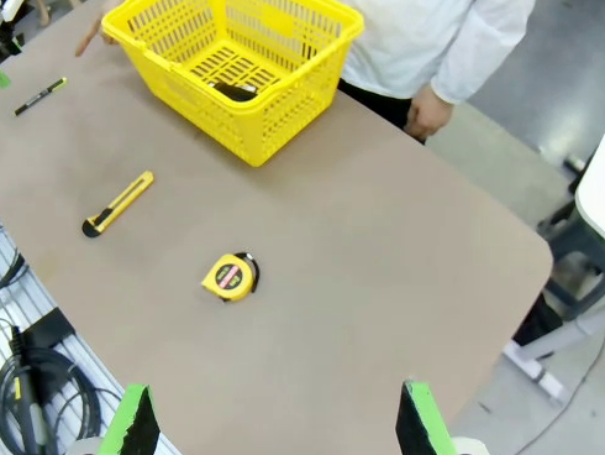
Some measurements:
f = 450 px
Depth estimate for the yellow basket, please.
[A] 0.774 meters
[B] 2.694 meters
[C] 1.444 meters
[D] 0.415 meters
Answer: A
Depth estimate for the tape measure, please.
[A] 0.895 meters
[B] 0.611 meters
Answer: B
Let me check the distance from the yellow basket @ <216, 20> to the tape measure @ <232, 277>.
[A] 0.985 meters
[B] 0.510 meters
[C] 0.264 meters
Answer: B
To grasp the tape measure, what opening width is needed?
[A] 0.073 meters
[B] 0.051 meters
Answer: A
